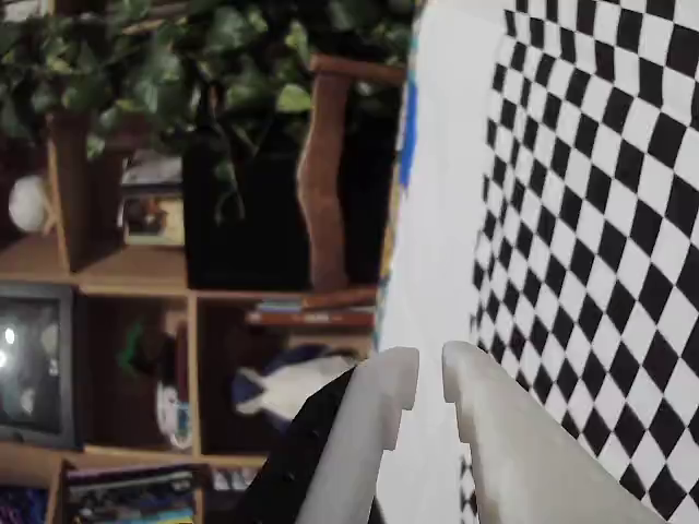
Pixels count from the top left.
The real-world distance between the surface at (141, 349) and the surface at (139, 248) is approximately 24.9 cm.
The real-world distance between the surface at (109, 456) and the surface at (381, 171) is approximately 90.7 cm.
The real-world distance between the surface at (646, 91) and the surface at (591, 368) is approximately 13.5 cm.
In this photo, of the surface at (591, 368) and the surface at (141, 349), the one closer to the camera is the surface at (591, 368).
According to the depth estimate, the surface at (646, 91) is 22.9 cm from the camera.
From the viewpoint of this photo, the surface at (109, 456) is 118.9 cm away.
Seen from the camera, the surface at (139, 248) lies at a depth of 135.4 cm.
